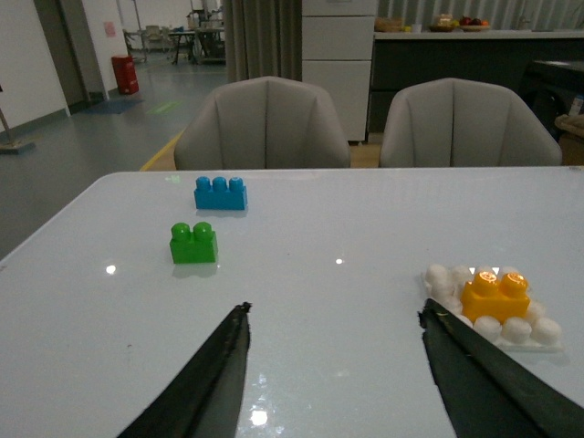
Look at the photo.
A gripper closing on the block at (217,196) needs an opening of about 0.063 metres.
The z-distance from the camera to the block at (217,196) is 0.687 metres.
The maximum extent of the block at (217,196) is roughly 0.097 metres.
